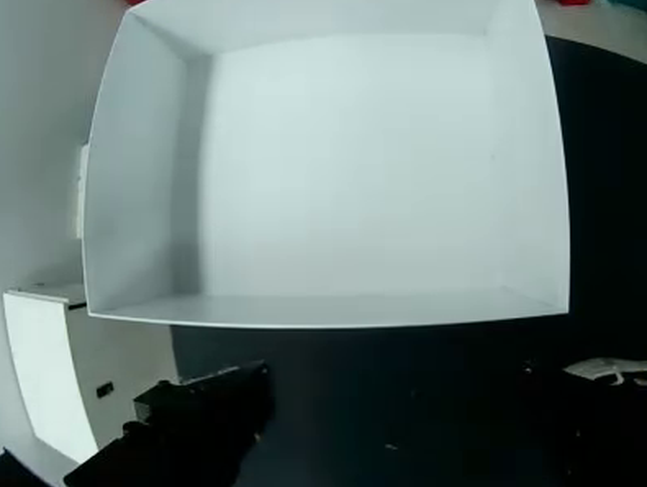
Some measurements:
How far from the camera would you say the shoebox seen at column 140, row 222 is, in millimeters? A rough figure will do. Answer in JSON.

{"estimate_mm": 333}

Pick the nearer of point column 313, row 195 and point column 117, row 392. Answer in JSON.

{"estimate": "point column 313, row 195"}

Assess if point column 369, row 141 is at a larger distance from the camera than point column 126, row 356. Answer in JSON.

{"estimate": false}

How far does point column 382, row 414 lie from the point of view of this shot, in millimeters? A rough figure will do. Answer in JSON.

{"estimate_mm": 340}

